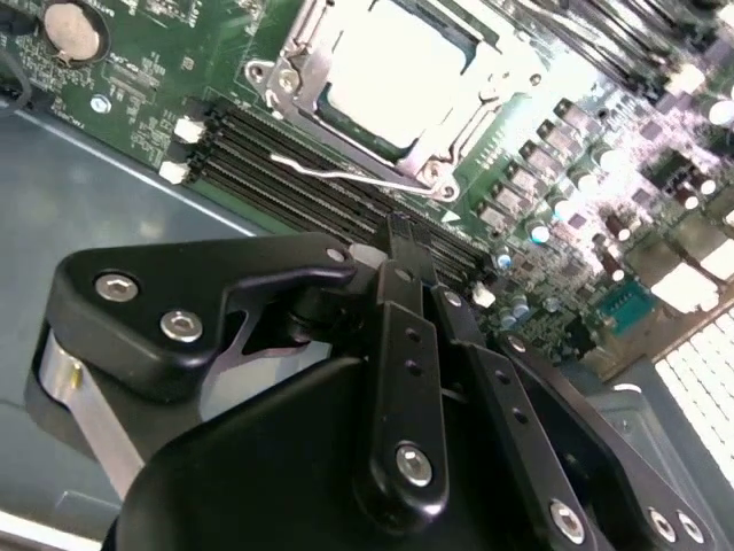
The motherboard near x=138, y=102 sits 18.9 cm from the camera.
Taking pixel x=157, y=411 as the reference, pixel x=651, y=162 is farther away by 12.2 cm.
The depth of pixel x=315, y=31 is 16.6 cm.
Between pixel x=293, y=303 and pixel x=208, y=45, the lens is nearest to pixel x=293, y=303.
